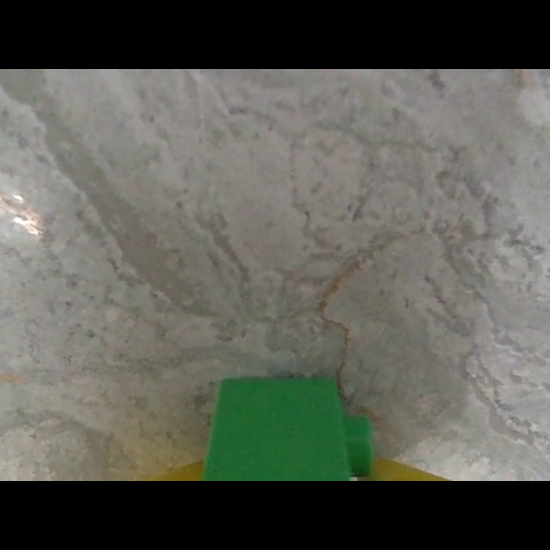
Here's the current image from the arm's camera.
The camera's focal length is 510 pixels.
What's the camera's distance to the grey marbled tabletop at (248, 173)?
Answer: 3 in
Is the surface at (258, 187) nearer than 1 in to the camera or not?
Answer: Nope
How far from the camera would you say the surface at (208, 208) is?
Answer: 3 in
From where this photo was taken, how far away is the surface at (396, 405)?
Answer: 4 in
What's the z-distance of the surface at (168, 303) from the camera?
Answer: 3 in
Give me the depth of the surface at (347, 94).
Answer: 3 in
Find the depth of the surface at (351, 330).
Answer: 3 in
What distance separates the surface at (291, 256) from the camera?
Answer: 3 in
